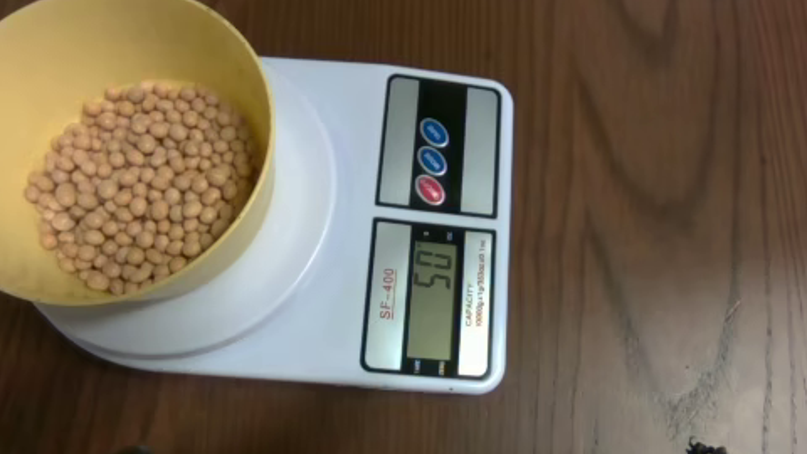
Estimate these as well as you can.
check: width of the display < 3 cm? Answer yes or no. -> Yes.
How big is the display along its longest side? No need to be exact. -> Roughly 5 cm.
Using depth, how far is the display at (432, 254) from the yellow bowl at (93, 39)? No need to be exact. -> My estimate is 16 cm.
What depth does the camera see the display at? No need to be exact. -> The camera is 24 cm from the display.
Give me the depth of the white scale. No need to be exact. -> Maybe 23 cm.
